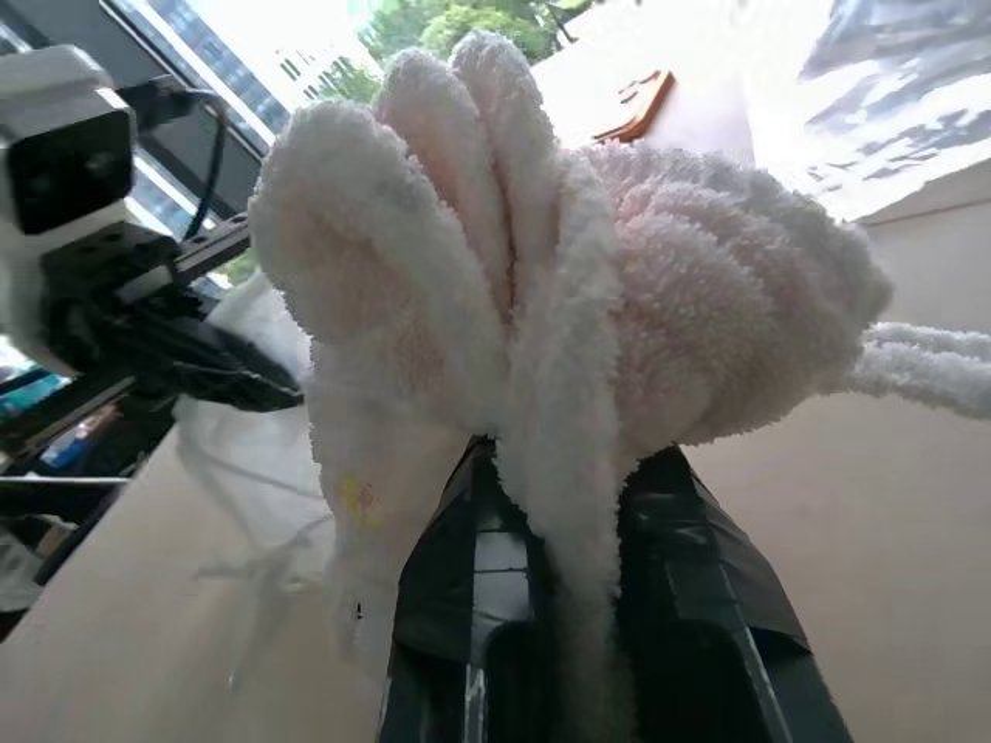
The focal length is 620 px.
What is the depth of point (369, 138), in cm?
6.9
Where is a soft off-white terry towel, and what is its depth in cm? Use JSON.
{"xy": [590, 308], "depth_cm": 6.1}
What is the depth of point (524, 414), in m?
0.07
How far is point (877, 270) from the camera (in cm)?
7.0
